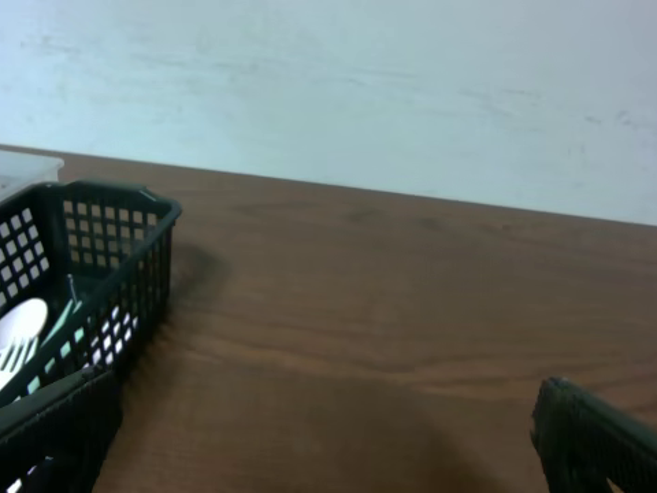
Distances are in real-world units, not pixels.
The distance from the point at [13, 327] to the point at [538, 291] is 45.7 cm.
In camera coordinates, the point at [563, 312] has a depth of 41.9 cm.
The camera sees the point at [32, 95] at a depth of 58.4 cm.
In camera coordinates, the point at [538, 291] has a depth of 44.7 cm.
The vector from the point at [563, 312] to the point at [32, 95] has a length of 69.3 cm.
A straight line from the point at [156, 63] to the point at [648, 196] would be 66.3 cm long.
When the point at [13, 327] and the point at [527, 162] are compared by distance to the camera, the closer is the point at [13, 327].
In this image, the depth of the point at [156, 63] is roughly 54.9 cm.
